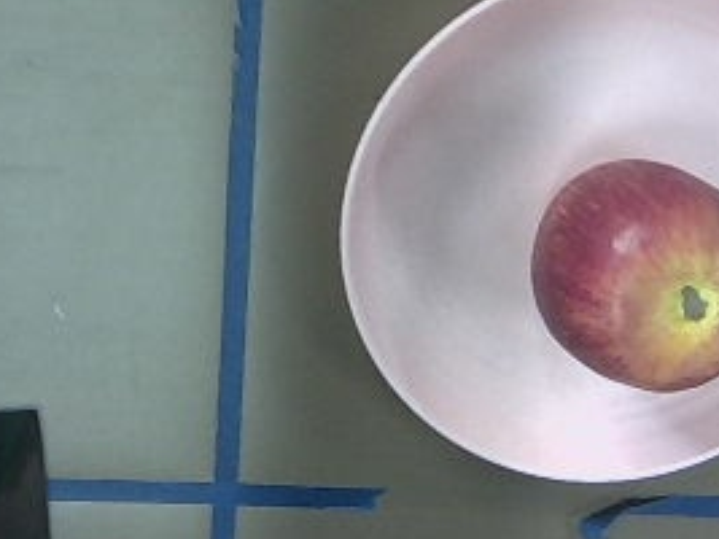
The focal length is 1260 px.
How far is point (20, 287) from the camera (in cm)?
47.6
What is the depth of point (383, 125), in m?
0.439
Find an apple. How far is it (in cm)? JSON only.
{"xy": [650, 281], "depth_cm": 40.7}
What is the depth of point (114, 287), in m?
0.477
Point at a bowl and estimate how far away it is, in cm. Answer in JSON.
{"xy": [669, 60], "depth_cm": 45.5}
